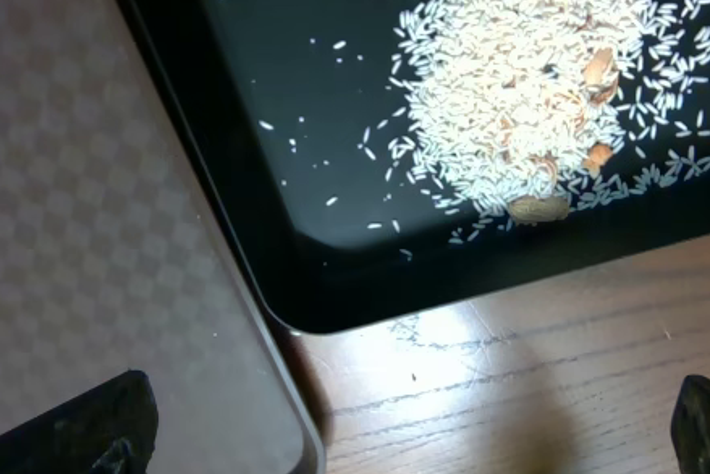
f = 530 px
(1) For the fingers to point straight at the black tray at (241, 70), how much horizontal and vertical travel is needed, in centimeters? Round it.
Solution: 8 centimetres left, 4 centimetres up
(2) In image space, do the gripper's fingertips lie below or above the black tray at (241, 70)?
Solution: below
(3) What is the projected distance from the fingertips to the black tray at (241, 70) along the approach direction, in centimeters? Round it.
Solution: 17 centimetres
